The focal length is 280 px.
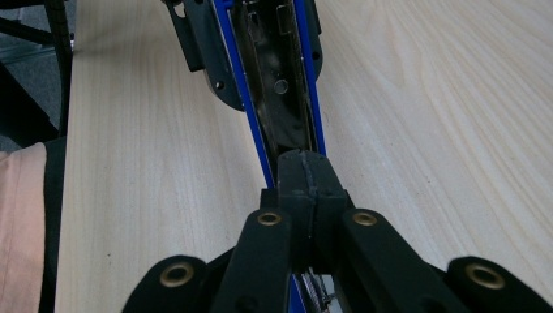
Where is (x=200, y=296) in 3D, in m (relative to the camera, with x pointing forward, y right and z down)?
(0.052, -0.014, 0.026)

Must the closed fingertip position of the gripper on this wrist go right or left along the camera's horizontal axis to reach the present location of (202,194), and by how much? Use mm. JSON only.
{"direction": "left", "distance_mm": 54}

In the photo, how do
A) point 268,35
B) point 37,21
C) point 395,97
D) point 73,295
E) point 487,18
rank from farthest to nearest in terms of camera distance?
point 37,21, point 487,18, point 395,97, point 73,295, point 268,35

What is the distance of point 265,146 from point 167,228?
10.1 centimetres

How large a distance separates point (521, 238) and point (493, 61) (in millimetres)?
127

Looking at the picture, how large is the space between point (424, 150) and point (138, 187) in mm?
181

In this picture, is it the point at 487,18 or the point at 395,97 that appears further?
the point at 487,18

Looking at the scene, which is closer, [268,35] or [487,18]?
[268,35]

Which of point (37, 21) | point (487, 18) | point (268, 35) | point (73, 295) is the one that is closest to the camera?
point (268, 35)

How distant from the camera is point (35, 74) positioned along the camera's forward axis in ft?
3.30

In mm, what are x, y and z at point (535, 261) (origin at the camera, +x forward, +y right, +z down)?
(147, 135, 55)

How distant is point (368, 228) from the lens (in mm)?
66

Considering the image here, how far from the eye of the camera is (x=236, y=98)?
0.316ft

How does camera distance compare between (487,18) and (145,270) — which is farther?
(487,18)

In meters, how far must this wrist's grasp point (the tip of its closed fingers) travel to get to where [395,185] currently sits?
0.09

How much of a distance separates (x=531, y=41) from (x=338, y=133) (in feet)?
0.55

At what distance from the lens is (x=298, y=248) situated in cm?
7.9

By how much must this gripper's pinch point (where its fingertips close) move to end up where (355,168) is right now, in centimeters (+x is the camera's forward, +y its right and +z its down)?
(6.3, 4.0, 0.1)

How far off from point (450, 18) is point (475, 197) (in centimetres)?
15.0

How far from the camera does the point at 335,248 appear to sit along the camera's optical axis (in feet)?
0.25

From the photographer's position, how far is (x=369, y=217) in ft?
0.23

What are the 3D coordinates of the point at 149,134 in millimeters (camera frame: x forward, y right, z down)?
(195, -87, -15)

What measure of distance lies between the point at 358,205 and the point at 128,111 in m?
0.17

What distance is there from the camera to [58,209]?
19.4 cm

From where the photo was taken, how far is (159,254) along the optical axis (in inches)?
6.29

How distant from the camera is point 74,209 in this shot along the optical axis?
6.88 inches

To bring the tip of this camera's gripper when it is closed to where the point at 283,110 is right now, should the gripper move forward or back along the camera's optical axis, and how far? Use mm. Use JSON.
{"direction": "back", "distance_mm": 20}
